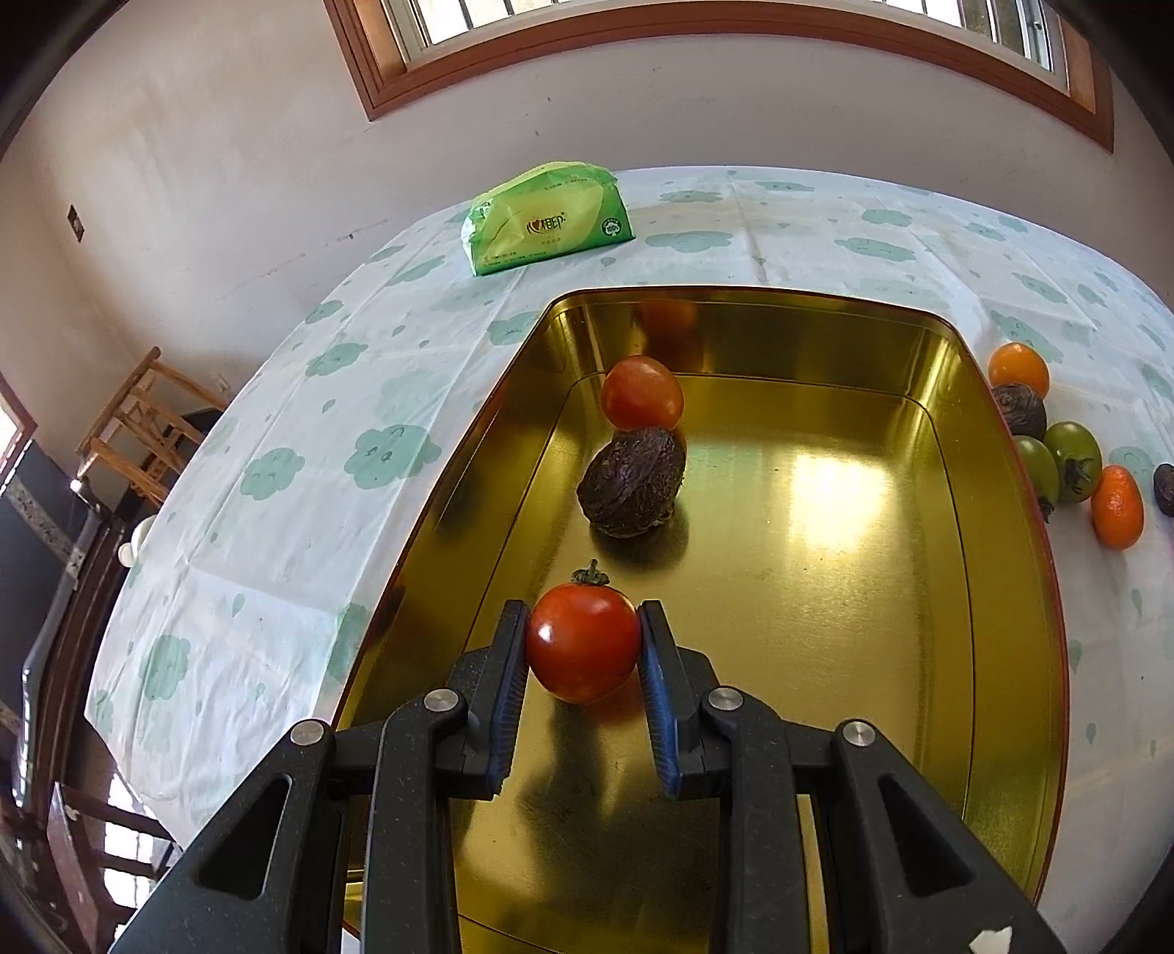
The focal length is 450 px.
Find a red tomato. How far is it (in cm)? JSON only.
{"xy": [584, 641], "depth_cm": 10.5}
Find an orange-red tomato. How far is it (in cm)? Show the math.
Location: (642, 392)
Endpoints: (601, 394), (681, 391)
Size in pixels = √((681 − 601)² + (394 − 391)²) = 80 px
True size ≈ 3.2 cm
Depth = focal length × true size ÷ size in pixels = 450 × 3.2 ÷ 80 = 18.0 cm
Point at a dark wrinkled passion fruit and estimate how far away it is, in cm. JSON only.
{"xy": [632, 482], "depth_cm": 14.4}
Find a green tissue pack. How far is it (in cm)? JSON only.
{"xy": [546, 219], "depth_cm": 30.7}
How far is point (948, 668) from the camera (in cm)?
10.4
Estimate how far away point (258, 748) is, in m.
0.14
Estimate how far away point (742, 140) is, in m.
0.54
